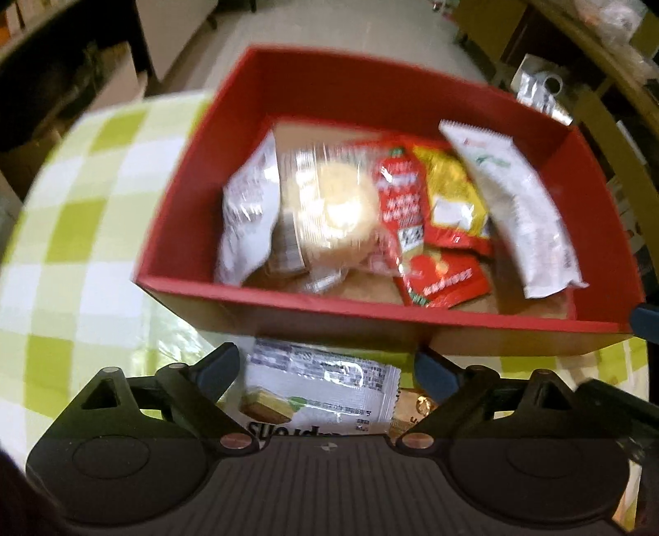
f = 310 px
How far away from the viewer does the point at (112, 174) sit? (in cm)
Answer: 19 cm or so.
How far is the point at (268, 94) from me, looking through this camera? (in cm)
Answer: The point at (268, 94) sits about 20 cm away.
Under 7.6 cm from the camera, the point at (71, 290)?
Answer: No
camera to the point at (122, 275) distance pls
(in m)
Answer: 0.16 m, roughly.
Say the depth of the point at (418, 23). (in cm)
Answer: Its depth is about 94 cm.
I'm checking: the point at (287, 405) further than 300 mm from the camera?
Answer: No
